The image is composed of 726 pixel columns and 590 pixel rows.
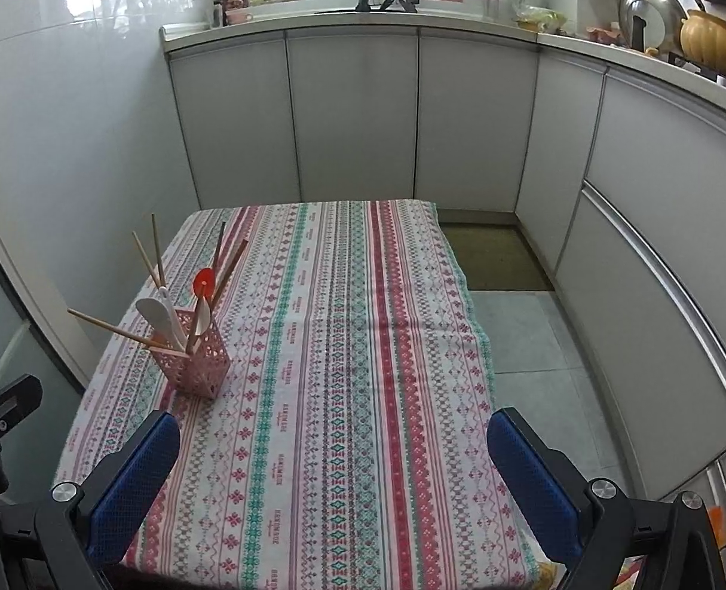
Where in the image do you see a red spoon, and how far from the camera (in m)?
[204,284], 0.391 m

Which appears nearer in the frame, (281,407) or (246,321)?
(281,407)

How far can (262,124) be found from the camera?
1110 millimetres

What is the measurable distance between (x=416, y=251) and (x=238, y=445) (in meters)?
0.485

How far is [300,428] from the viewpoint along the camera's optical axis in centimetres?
43.7

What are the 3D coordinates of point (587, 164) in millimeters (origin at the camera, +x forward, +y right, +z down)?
(803, 601, -346)

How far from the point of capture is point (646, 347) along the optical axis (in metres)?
0.603

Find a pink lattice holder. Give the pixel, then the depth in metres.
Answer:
(195, 359), 0.402 metres

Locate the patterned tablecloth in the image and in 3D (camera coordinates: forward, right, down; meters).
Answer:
(333, 395), at (0.474, -0.038, 0.133)

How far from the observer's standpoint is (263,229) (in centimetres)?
78.7

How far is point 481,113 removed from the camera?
1090mm

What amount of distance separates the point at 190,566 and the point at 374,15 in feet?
4.242

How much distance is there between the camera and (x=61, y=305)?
466mm

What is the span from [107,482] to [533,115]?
1372 mm

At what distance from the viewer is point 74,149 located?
58.3 cm

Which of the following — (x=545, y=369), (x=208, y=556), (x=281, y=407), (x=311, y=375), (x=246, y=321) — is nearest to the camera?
(x=208, y=556)

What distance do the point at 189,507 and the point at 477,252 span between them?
3.915 feet

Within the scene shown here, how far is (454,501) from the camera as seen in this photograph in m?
0.365

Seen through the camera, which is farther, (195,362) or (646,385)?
(646,385)

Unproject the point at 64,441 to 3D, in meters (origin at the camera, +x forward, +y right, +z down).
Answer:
(0.455, -0.527, 0.259)
